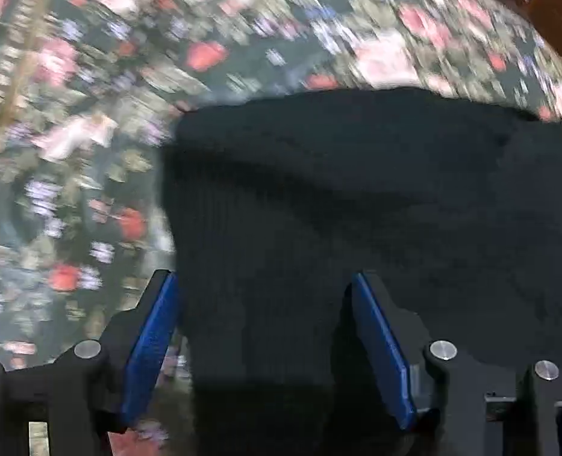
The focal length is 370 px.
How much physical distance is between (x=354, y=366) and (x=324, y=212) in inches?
2.60

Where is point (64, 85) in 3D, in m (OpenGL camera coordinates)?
(-0.219, 0.138, -0.307)

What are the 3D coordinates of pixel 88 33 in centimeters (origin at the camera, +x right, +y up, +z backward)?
(-21.7, 21.3, -33.3)

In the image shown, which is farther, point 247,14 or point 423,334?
point 247,14

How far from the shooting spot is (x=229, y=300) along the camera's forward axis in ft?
0.474

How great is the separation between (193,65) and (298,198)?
0.472ft

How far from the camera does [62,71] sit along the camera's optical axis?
0.307 metres

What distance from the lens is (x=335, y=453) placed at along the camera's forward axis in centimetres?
11.3

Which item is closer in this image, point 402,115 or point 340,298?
point 340,298

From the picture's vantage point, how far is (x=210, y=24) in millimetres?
257

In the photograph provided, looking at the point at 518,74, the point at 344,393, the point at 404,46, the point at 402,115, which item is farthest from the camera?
the point at 518,74

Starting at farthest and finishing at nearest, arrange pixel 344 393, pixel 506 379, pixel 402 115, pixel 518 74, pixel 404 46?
pixel 518 74, pixel 404 46, pixel 402 115, pixel 344 393, pixel 506 379

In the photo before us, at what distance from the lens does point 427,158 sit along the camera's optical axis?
0.577 ft

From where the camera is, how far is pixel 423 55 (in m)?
0.248

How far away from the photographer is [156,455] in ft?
0.454

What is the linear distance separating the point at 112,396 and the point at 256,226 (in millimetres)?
101

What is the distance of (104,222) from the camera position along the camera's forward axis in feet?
0.637

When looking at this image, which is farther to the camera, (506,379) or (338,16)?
(338,16)

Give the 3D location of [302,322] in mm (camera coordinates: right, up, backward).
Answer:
(8, -36, -136)

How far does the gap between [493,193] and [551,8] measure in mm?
2366

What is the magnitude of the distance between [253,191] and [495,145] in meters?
0.149

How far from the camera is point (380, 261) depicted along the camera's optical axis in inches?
5.86

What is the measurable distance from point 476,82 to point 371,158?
0.177 metres
